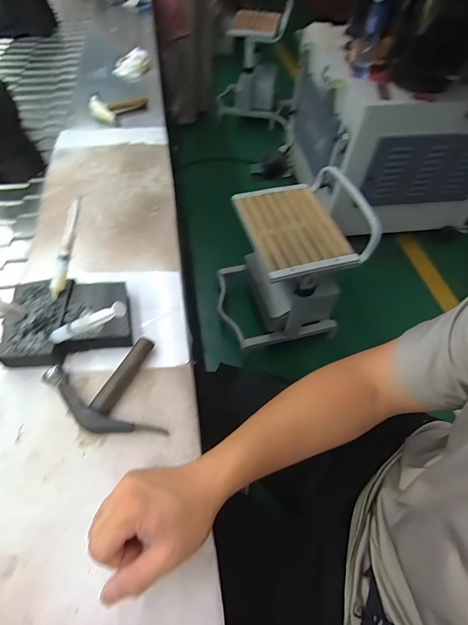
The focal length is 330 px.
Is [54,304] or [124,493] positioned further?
[54,304]

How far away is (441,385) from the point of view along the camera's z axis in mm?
321

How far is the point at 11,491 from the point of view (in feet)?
1.172

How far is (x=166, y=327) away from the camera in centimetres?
48.8

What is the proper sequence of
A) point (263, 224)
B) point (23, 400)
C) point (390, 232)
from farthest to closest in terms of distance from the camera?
point (390, 232) > point (263, 224) > point (23, 400)

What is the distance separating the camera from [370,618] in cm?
35.8

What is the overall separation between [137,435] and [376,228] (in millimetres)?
833

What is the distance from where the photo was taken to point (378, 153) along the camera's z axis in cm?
125.8

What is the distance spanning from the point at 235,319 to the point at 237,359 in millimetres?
159

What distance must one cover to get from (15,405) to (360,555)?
1.536 feet

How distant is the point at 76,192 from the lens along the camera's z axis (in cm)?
64.1

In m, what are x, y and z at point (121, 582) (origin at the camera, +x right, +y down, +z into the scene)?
(-0.093, 0.224, 0.273)

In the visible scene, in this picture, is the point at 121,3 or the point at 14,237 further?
the point at 121,3

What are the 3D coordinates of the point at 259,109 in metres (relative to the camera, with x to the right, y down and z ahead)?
(0.168, -1.335, 2.155)

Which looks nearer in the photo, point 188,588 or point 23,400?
point 188,588

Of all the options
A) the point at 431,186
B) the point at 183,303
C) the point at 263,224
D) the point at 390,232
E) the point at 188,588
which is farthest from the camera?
the point at 390,232

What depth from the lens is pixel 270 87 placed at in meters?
2.091

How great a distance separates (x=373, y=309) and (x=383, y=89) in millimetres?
870

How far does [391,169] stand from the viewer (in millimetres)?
1318

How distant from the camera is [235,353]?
1.211 meters

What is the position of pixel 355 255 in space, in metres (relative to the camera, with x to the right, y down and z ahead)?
(0.350, -0.163, 0.946)

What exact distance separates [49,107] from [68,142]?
33.4 cm

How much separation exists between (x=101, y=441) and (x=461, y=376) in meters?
0.391
